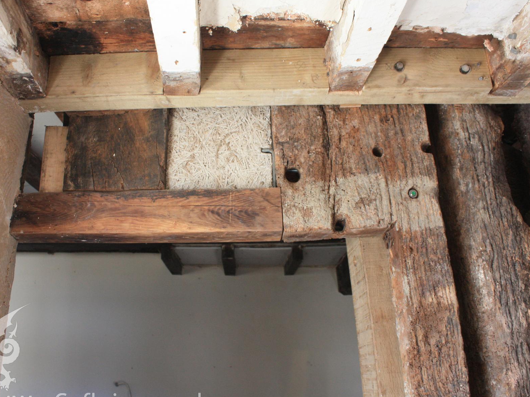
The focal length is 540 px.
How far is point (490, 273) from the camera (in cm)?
117.7
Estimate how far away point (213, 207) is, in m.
1.210
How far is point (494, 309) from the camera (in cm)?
115.7
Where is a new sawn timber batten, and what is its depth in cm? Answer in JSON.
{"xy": [279, 79], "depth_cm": 123.4}
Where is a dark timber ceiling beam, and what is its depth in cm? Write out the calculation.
Pixel: (148, 216)
Endpoints: (12, 219), (280, 214)
Size in the image = sqrt((280 - 12)**2 + (219 - 214)**2) = 268 px
True size ~ 59.7 cm
Distance from the camera = focal length * true size / size in the image = 540 * 59.7 / 268 = 120.3 cm
